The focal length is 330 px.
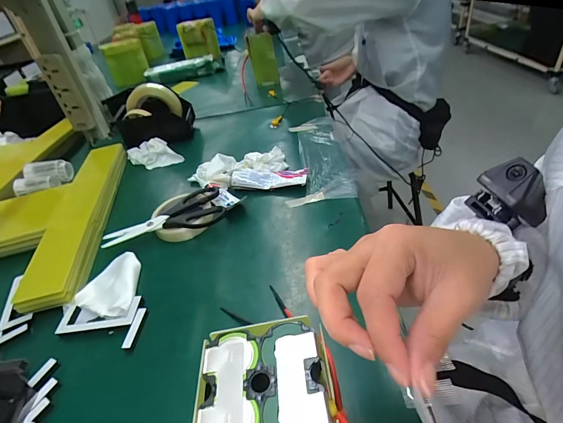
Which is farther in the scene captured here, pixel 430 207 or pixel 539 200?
pixel 430 207

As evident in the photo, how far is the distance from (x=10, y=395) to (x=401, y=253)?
0.384 metres

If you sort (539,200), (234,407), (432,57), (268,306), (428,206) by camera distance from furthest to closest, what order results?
(428,206) > (432,57) > (268,306) > (539,200) > (234,407)

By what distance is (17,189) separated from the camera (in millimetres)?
654

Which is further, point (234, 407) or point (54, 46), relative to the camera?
point (54, 46)

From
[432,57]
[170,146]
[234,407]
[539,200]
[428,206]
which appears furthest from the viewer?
[428,206]

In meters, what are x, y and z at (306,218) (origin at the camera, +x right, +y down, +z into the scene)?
(0.039, 0.011, 0.501)

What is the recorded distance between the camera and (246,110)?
0.886 meters

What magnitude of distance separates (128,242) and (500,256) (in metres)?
0.466

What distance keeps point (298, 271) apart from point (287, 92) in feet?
2.529

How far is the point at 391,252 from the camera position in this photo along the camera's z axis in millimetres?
175

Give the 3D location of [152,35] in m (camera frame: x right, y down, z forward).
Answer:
(-0.614, -0.836, 1.554)

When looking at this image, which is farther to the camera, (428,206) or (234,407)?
(428,206)

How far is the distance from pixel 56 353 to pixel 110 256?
14.2 cm

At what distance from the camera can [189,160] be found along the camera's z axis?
70.8cm

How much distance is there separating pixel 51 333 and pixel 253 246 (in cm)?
27.4

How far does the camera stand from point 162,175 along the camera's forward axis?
0.698m

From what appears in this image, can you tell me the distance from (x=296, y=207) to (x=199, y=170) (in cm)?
21.6

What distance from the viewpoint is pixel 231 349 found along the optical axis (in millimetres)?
200

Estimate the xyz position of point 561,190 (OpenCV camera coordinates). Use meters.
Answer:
(0.193, -0.015, 0.225)

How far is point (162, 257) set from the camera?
48.2cm

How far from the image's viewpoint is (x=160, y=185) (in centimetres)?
68.8

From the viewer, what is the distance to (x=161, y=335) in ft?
1.244
